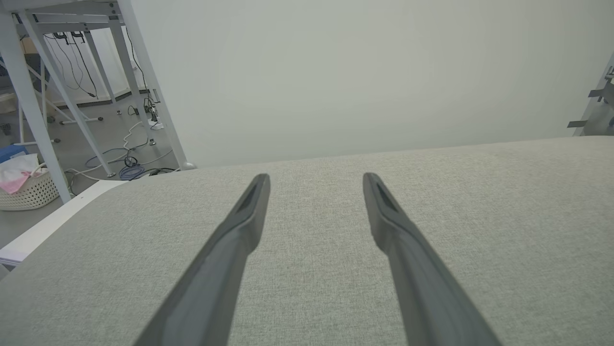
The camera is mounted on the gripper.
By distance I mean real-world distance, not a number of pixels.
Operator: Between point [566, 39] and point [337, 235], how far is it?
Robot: 30.9 inches.
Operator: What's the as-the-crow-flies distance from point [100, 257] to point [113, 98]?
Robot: 105.1 inches.
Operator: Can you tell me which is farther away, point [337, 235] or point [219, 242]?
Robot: Point [337, 235].
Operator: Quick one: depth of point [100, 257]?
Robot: 10.0 inches.
